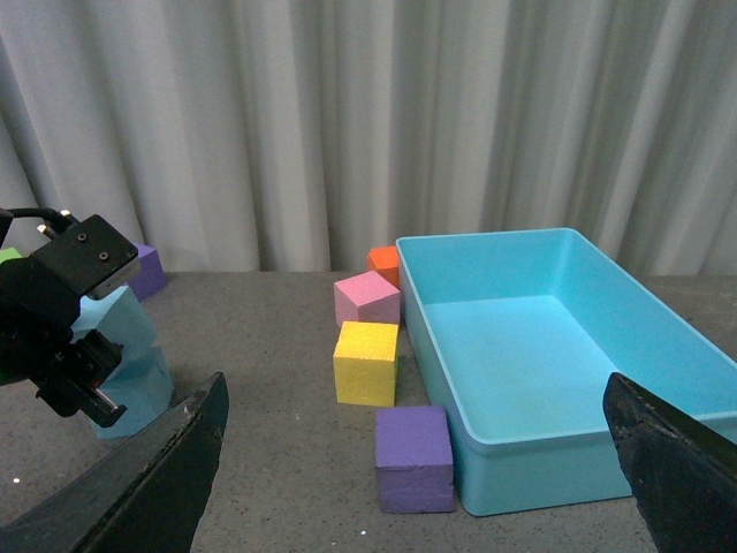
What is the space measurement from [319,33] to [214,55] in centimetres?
13.5

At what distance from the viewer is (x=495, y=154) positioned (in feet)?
2.101

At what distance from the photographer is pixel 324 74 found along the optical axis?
0.612 meters

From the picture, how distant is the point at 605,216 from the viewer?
693 mm

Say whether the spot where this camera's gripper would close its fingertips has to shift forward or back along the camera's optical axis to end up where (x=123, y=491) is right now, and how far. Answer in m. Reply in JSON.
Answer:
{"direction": "back", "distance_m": 0.036}

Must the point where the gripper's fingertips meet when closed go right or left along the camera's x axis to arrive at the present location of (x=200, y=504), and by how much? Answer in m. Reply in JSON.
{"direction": "left", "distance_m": 0.040}

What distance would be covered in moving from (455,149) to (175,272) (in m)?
0.467

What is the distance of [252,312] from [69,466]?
0.881 feet

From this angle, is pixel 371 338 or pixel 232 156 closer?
pixel 371 338

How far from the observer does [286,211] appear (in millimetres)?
687

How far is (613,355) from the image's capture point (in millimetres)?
518

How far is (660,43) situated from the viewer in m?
0.565

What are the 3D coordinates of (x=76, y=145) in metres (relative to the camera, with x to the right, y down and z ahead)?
(-0.393, -0.183, 0.609)

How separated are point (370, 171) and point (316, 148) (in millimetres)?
88

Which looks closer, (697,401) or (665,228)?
(697,401)

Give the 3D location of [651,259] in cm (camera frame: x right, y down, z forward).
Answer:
(45.8, -3.6, 73.9)

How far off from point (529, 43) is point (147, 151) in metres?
0.539

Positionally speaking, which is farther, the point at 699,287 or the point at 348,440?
the point at 699,287

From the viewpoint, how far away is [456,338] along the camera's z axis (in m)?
0.564

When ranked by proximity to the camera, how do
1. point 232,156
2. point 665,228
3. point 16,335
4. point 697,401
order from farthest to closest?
1. point 665,228
2. point 232,156
3. point 697,401
4. point 16,335

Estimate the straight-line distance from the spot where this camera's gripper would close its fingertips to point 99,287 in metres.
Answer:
0.250

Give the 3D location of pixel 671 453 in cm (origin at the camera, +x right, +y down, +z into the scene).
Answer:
(5.3, 3.0, 7.9)

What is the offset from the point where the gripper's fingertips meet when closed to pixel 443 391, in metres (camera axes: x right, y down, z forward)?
(0.054, 0.067, 0.277)

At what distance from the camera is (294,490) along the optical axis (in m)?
0.387

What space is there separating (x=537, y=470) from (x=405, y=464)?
0.311 ft

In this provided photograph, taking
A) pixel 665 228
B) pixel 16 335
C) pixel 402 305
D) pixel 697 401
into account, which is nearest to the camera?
pixel 16 335

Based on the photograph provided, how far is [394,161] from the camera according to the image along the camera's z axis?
0.658 m
